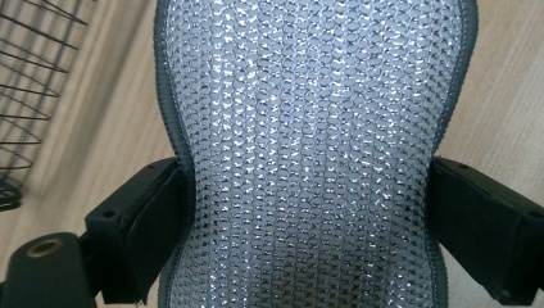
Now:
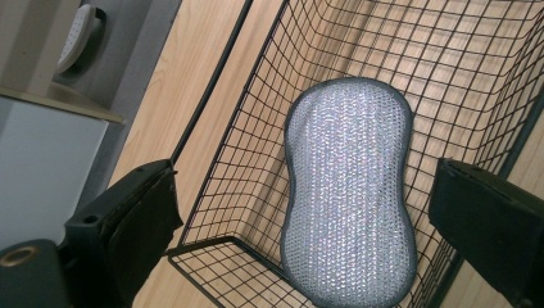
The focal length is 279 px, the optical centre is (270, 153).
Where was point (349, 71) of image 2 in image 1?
out of view
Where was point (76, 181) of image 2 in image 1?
out of view
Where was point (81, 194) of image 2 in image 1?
out of view
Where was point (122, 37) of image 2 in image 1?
out of view
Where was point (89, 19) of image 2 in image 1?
out of view
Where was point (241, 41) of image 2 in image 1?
out of view
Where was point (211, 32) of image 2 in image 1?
out of view
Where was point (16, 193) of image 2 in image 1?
out of view
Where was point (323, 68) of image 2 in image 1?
out of view
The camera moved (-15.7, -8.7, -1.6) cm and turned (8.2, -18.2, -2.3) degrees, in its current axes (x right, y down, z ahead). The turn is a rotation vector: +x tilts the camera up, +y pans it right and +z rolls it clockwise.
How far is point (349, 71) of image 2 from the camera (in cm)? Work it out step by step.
Same point in image 1: out of view, so can't triangulate
Depth ≈ 23.5 cm
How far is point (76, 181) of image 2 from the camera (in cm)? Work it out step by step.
Same point in image 1: out of view, so can't triangulate
Depth ≈ 127.8 cm
